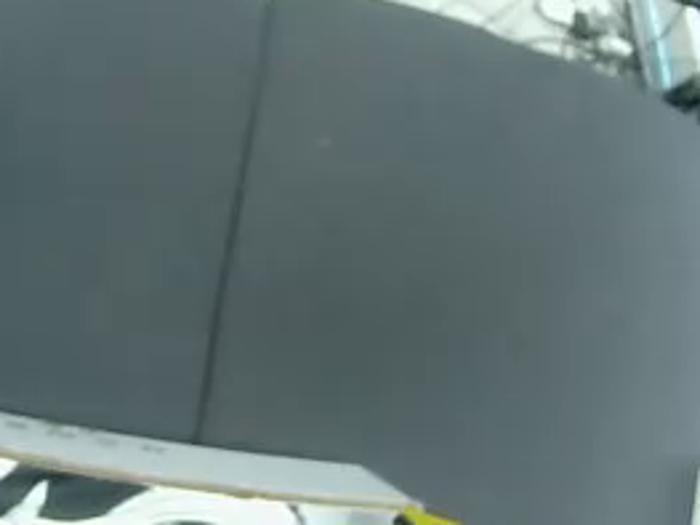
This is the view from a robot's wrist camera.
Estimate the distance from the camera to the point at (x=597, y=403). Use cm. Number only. 42.2
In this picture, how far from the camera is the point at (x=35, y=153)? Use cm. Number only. 33.2
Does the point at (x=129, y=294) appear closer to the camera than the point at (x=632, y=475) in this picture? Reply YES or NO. YES
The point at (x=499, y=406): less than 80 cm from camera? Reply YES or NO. YES
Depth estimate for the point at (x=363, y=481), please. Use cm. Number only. 31.0
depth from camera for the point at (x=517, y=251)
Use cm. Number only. 41.8
